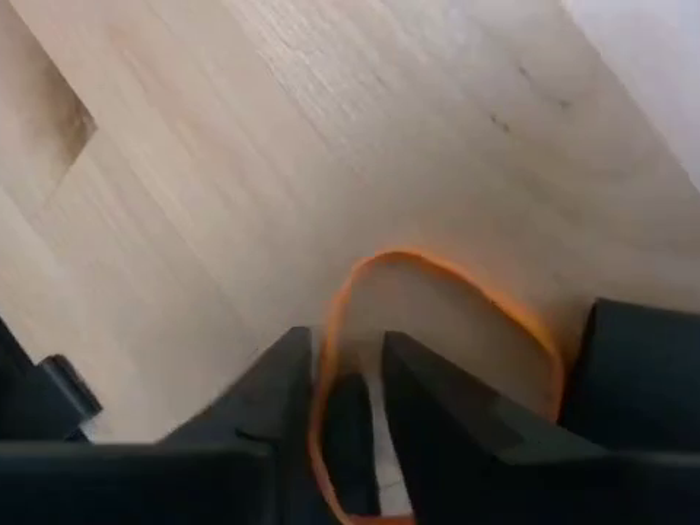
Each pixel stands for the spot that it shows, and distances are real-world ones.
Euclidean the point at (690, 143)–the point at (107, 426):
16.6 centimeters
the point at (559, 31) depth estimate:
7.9 centimeters
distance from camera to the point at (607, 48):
7.8 centimeters
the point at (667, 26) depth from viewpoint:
7.5 centimeters
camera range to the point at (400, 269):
9.9 centimeters
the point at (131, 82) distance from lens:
10.7 centimeters
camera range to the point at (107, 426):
14.8 centimeters
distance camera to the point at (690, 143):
7.8 centimeters
